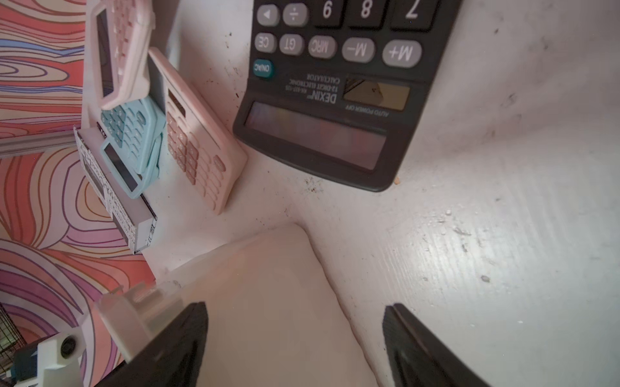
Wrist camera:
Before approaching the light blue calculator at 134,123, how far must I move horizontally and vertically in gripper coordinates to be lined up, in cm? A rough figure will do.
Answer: 23 cm left and 4 cm up
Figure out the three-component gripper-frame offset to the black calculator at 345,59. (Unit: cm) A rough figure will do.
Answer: 2 cm right, 10 cm up and 7 cm forward
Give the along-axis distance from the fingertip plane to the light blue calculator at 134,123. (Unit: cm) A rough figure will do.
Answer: Around 24 cm
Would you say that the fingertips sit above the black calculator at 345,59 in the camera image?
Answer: No
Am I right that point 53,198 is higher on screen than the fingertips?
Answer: Yes
